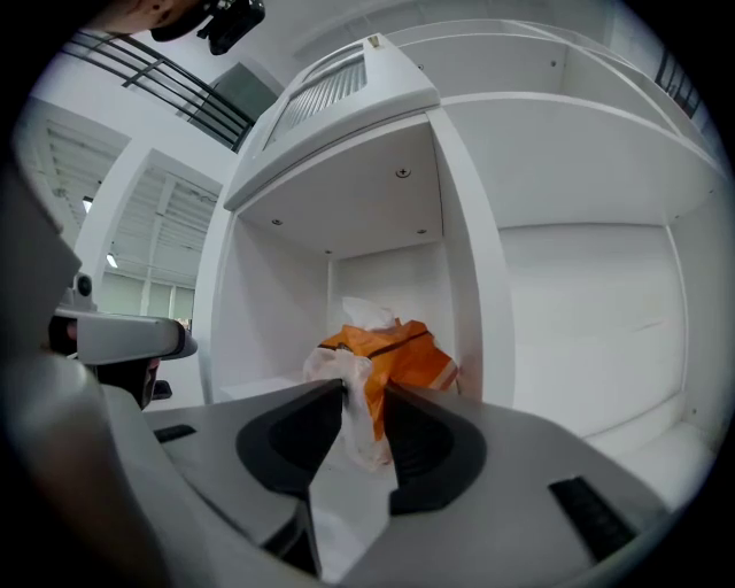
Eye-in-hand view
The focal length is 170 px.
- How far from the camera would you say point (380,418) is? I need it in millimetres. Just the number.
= 94
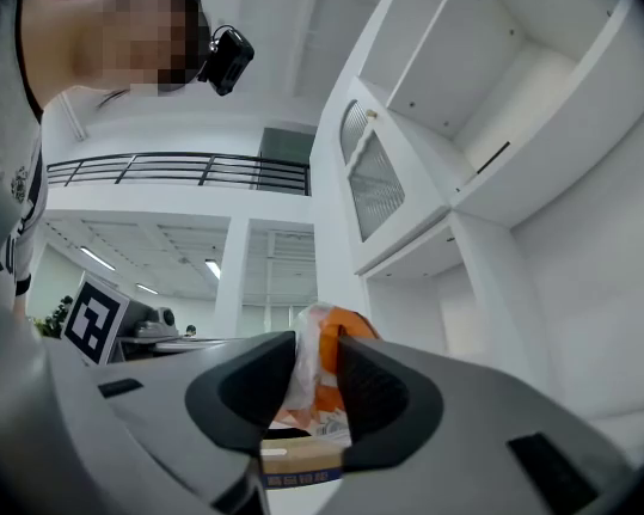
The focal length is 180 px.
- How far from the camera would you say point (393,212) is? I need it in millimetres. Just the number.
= 330
